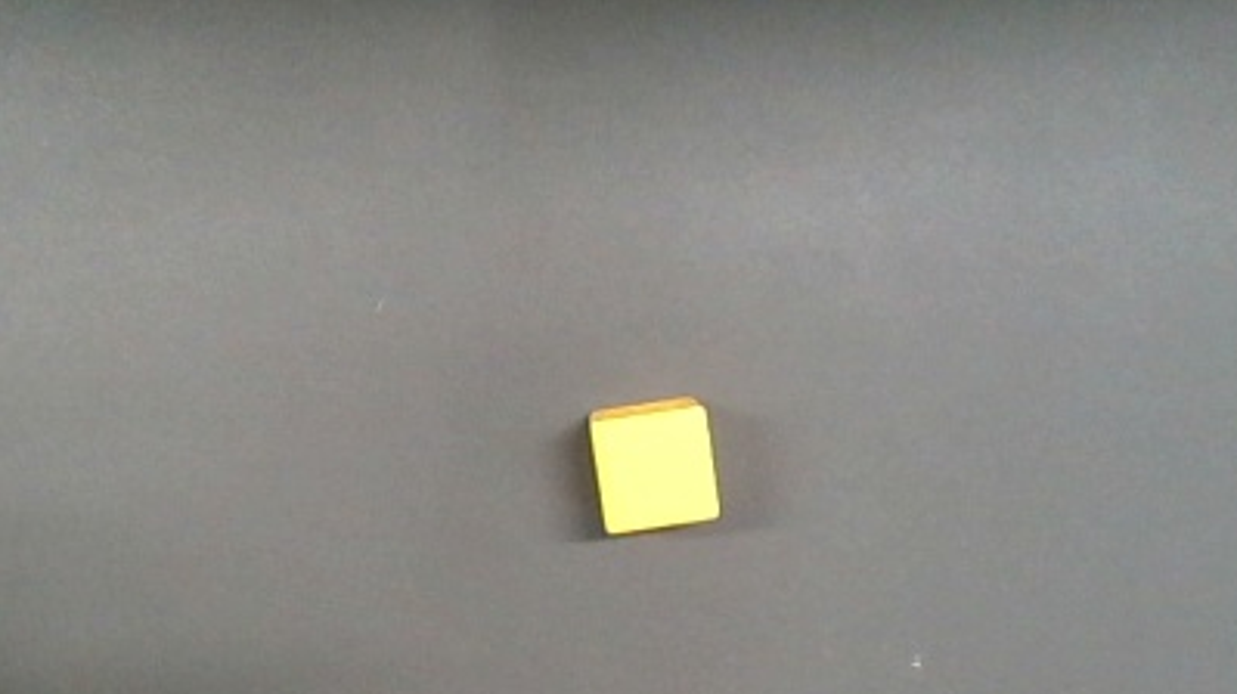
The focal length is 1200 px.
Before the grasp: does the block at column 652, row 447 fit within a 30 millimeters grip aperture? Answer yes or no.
no
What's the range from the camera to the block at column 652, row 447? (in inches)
Approximately 20.5 inches.
